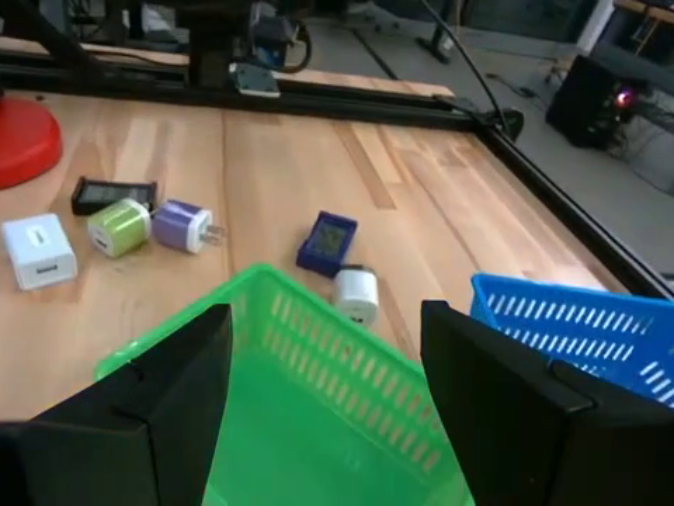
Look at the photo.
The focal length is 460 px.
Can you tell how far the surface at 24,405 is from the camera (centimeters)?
22.1 cm.
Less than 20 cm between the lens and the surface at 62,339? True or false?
False.
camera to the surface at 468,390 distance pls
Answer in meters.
0.086 m.
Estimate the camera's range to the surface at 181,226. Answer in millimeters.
321 mm.
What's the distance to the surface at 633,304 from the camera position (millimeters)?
316 mm.
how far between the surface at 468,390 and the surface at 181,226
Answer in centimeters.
27.5 cm.
